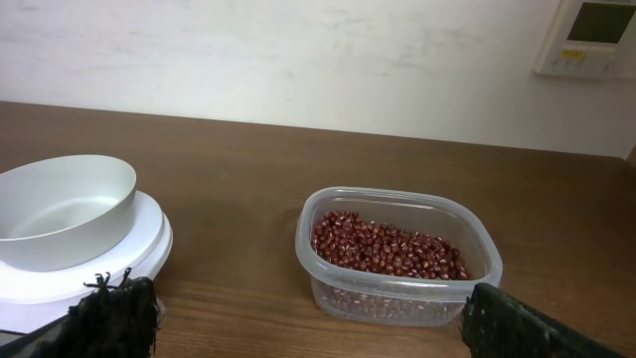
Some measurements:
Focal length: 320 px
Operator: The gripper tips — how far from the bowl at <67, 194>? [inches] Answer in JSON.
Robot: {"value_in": 12.9}
